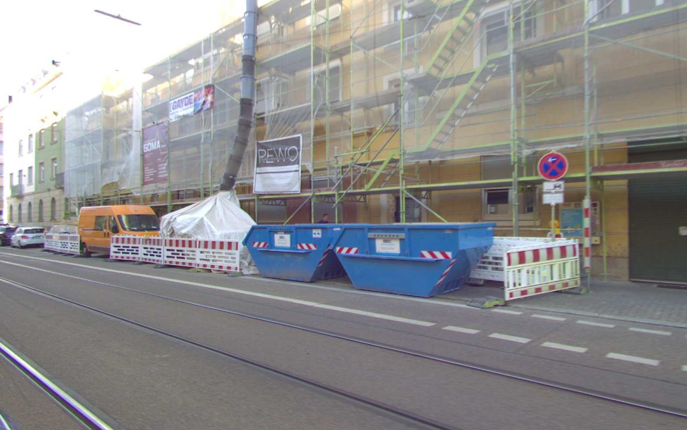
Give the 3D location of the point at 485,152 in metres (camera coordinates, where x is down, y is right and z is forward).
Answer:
(-1.76, 4.14, 12.44)

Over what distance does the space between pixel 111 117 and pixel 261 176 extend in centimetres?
2003

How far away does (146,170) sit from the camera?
2274 cm

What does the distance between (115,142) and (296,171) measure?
21.1m

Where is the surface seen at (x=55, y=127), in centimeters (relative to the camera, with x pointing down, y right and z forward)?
(-784, -2649, 3986)

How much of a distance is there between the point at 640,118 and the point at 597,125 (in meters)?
0.90

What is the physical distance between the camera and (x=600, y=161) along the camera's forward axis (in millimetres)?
10515

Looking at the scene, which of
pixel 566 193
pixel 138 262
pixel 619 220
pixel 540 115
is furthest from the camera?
pixel 138 262

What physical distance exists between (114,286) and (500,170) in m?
10.7

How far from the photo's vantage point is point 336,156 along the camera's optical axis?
1367cm

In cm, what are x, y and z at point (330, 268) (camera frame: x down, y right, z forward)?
(139, -34, 1160)

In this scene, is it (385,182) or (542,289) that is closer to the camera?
(542,289)

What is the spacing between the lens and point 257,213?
770 inches

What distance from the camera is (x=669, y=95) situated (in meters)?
9.59

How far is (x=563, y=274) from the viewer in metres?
8.79

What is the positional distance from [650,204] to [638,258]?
126 cm

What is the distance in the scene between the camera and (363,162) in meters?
14.3

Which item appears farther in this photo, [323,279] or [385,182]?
[385,182]

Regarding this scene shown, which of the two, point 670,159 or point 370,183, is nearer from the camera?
point 670,159

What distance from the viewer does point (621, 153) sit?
10143 millimetres

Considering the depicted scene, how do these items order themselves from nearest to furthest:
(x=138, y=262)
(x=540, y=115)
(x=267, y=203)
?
1. (x=540, y=115)
2. (x=138, y=262)
3. (x=267, y=203)

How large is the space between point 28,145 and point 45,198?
846 centimetres

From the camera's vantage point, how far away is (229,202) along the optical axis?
1578 cm
